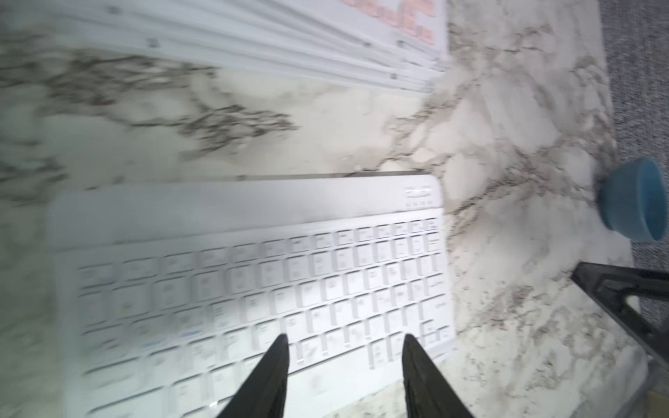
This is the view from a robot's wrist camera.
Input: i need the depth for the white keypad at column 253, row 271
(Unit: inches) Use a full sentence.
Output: Measured from the camera, the white keypad at column 253, row 271 is 5.6 inches away.
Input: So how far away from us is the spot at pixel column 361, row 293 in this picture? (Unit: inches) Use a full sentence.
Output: The z-distance from the camera to the spot at pixel column 361, row 293 is 6.8 inches.
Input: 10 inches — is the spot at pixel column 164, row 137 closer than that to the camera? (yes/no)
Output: Yes.
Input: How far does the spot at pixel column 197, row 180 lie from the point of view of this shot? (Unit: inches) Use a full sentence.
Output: The picture puts the spot at pixel column 197, row 180 at a depth of 5.2 inches.
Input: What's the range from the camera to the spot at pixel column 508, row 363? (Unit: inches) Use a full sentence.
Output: The distance from the camera to the spot at pixel column 508, row 363 is 9.3 inches.
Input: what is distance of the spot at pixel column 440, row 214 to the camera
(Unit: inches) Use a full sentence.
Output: Looking through the camera, the spot at pixel column 440, row 214 is about 8.2 inches away.
